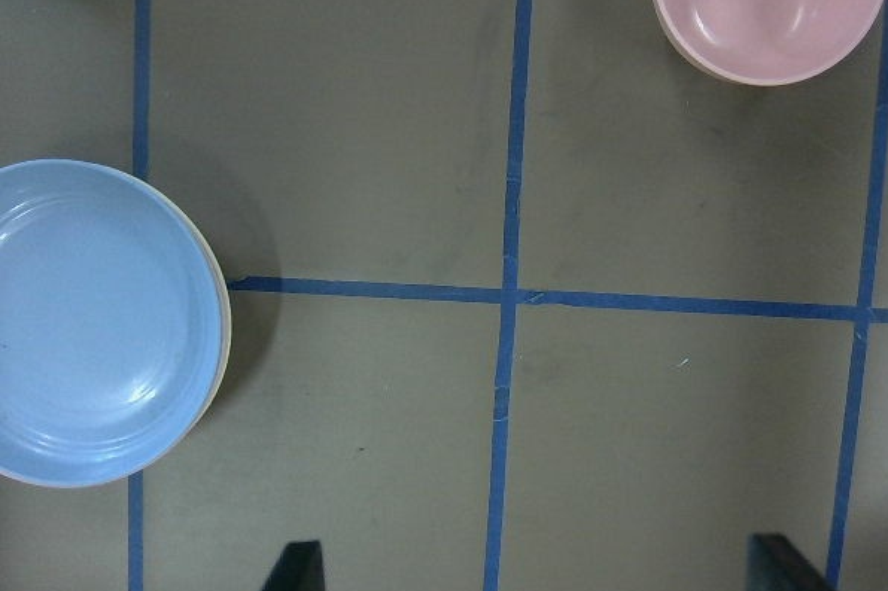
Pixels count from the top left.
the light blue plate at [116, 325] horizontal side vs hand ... left
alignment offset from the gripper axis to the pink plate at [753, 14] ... 0.16 meters right; 0.22 meters up
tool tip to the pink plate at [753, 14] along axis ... 0.30 meters
